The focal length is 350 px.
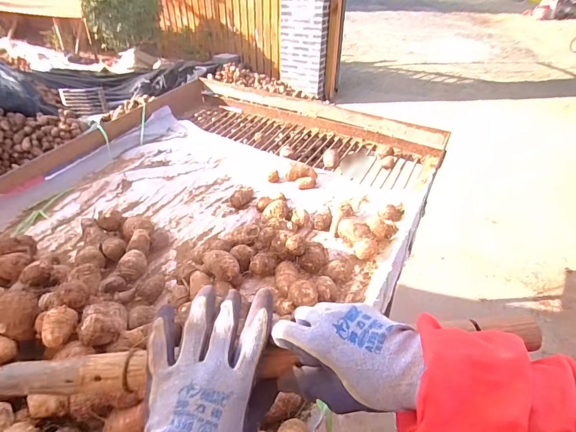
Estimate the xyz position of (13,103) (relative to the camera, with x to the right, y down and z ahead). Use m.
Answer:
(-1.723, -0.707, 2.208)

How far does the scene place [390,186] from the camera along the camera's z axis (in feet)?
2.723

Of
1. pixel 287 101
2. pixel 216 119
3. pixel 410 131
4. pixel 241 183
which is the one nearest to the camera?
pixel 241 183

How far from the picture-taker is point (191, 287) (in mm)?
581

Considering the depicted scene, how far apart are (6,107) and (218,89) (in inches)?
74.51

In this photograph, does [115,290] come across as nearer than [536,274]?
Yes

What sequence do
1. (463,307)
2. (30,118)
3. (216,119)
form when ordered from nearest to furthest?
(216,119) < (463,307) < (30,118)

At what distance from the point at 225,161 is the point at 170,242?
0.295 metres

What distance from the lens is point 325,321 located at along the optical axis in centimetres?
28.4

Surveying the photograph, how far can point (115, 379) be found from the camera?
12.20 inches

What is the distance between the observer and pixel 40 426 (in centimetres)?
40.3

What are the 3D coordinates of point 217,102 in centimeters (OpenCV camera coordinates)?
(-23.8, -38.4, 118.8)

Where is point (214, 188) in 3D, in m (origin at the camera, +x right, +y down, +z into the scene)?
(-0.174, -0.066, 0.826)

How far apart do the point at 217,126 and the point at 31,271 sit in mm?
700

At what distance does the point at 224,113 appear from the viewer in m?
1.152

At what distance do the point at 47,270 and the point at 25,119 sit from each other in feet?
6.795

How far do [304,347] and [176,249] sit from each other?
1.537 ft

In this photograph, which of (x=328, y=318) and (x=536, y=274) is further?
(x=536, y=274)

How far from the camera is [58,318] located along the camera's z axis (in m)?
0.439

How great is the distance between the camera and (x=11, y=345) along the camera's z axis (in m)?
0.441

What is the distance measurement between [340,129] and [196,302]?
80.6 cm

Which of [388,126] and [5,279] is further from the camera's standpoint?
[388,126]

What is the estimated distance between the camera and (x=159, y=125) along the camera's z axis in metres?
1.053
